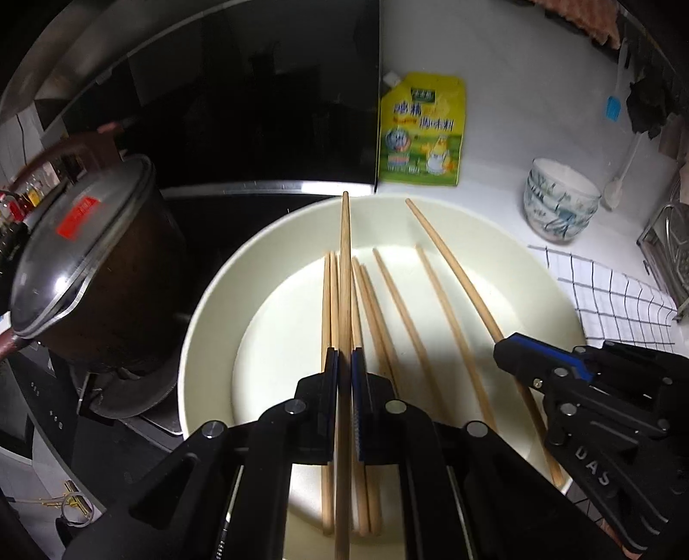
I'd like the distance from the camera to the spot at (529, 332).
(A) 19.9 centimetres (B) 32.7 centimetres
(A)
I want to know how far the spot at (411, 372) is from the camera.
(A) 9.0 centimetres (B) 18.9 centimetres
(B)
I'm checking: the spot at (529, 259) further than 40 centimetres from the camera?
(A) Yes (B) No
(B)
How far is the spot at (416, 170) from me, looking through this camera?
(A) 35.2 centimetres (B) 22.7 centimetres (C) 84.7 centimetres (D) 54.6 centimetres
(A)
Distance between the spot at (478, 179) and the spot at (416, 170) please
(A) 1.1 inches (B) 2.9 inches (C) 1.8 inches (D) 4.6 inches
(D)
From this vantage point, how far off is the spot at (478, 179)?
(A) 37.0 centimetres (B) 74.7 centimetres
(A)
